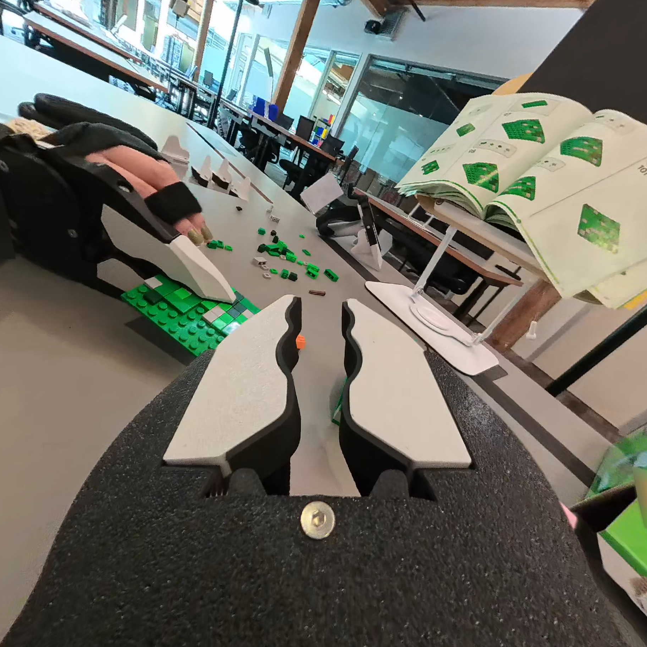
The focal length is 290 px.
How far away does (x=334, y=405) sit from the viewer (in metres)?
0.228

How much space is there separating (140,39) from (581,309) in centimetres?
742.5

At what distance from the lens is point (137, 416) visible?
0.071 meters

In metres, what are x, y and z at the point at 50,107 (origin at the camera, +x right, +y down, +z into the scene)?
(-0.454, -0.359, 0.470)

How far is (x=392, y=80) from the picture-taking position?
4.630 meters

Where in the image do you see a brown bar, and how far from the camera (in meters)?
(316, 292), 0.376 meters

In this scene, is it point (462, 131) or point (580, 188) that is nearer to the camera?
point (580, 188)

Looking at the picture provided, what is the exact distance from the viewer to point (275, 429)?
6.8 centimetres

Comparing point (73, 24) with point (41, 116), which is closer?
point (41, 116)

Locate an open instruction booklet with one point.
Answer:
(533, 166)

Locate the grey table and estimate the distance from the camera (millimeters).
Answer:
(53,350), 161 millimeters

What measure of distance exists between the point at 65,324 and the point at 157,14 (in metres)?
7.446

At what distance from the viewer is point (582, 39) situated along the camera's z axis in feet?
1.287

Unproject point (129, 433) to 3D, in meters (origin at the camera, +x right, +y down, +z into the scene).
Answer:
(-0.046, 0.026, 0.067)

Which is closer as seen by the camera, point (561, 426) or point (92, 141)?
point (92, 141)

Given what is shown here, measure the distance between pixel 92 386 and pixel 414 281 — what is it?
12.242ft

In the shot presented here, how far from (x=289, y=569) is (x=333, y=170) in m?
4.630

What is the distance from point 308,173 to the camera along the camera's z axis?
3.379 metres

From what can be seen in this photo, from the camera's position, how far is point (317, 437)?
7.71 inches

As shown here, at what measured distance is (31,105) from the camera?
480 millimetres

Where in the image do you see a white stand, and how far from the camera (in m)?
(433, 324), 0.466 m
